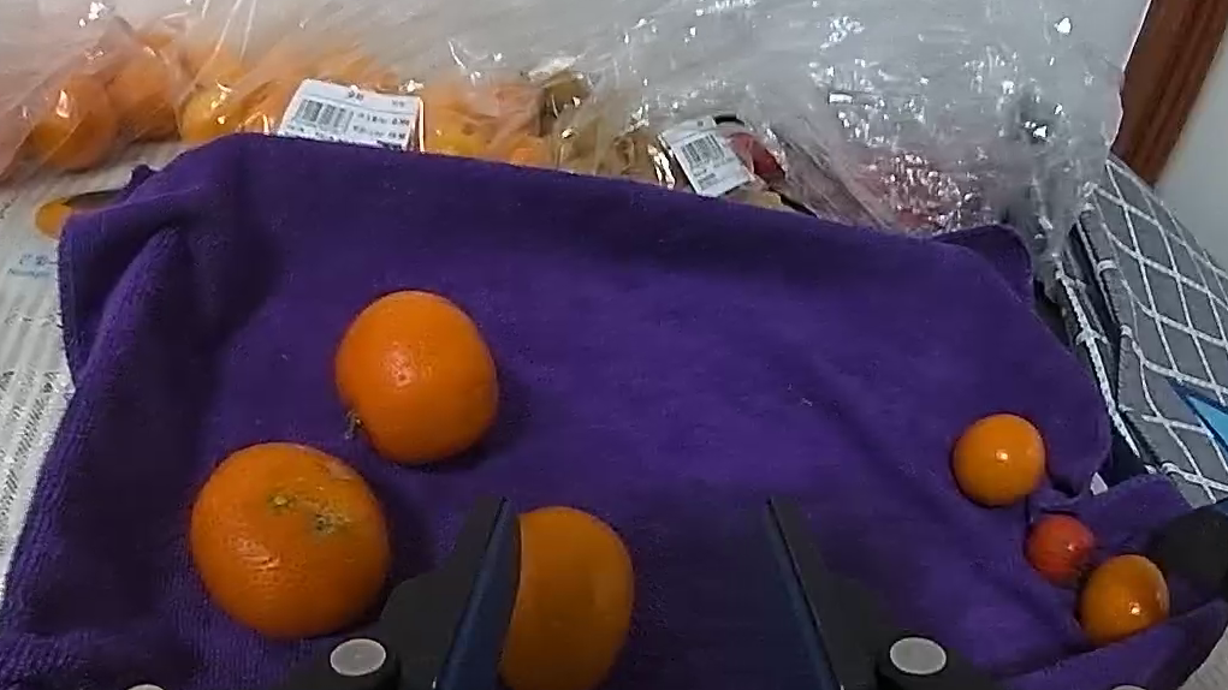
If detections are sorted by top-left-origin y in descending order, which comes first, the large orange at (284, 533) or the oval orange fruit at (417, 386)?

the large orange

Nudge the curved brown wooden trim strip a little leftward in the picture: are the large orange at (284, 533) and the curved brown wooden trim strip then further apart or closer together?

closer together

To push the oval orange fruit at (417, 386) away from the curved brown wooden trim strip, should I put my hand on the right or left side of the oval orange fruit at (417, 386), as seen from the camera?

right

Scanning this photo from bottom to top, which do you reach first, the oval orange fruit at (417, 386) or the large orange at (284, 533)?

the large orange

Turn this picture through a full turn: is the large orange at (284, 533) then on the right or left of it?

left

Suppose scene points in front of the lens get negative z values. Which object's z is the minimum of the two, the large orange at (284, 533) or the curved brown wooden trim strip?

the curved brown wooden trim strip

